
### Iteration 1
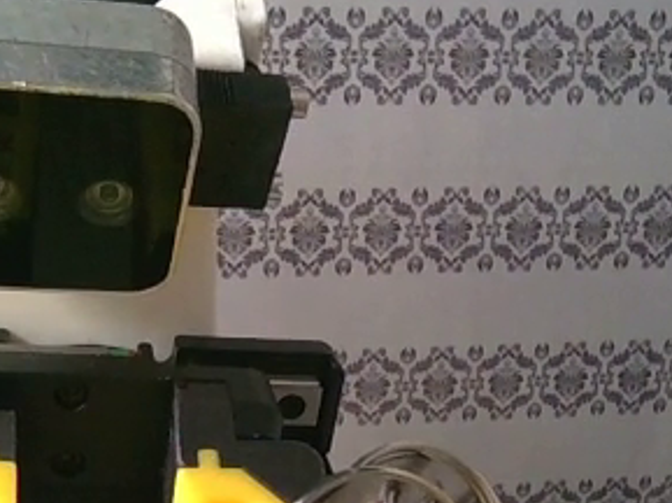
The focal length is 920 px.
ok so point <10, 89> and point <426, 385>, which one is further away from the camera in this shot point <426, 385>
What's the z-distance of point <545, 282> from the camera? 0.80 m
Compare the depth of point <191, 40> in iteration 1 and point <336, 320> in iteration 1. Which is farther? point <336, 320> in iteration 1
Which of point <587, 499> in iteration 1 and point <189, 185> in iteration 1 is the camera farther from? point <587, 499> in iteration 1

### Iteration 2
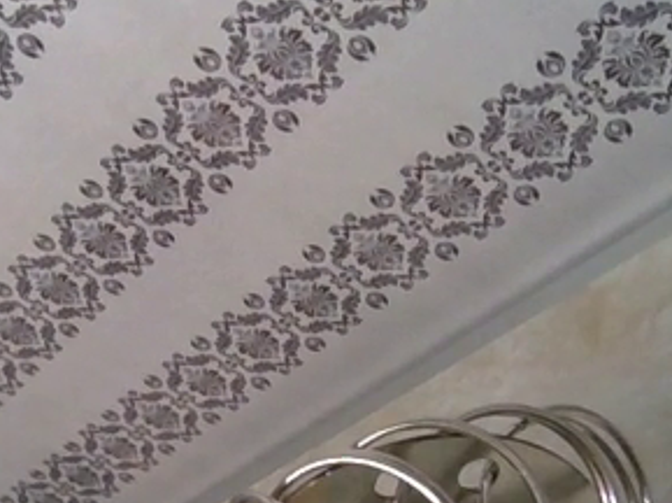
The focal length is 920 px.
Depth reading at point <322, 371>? 0.66 m

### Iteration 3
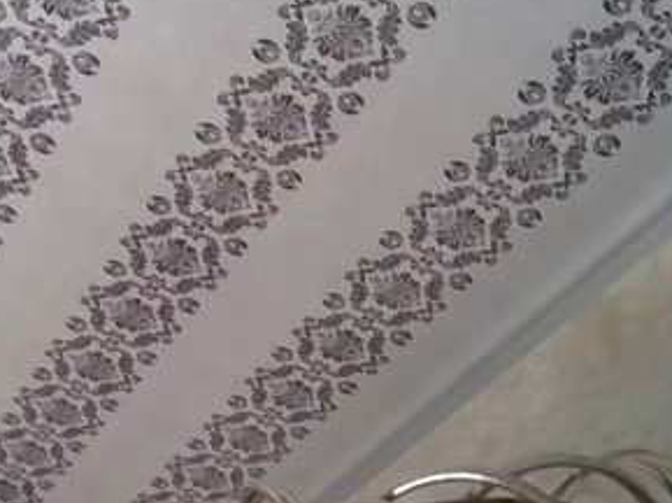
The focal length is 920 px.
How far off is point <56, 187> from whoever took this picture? 0.56 m
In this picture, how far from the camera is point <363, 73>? 0.52 m
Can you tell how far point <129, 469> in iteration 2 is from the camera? 0.76 m
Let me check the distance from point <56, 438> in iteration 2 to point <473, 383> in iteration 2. 0.37 m
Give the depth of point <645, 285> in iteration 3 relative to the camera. 0.53 m
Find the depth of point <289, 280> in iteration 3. 0.60 m
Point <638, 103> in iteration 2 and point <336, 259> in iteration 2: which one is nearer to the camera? point <638, 103> in iteration 2
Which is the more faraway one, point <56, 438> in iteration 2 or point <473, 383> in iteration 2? point <56, 438> in iteration 2
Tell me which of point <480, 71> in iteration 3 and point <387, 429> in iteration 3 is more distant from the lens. point <387, 429> in iteration 3
